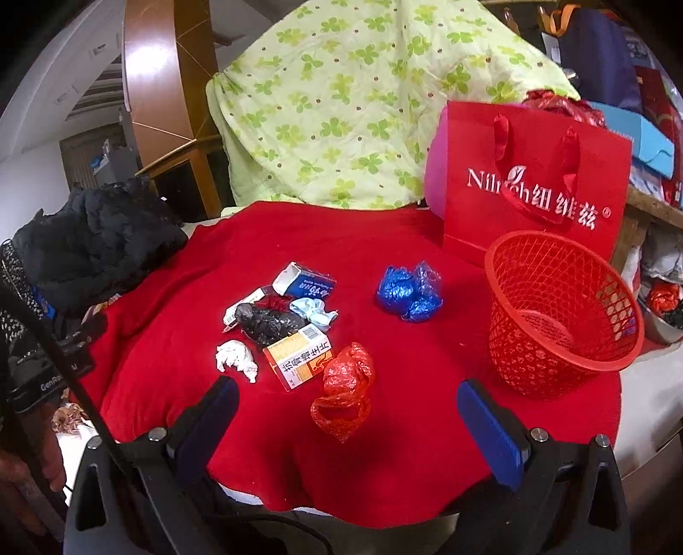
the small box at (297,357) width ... 79mm
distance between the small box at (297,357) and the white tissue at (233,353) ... 117mm
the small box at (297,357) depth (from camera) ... 310mm
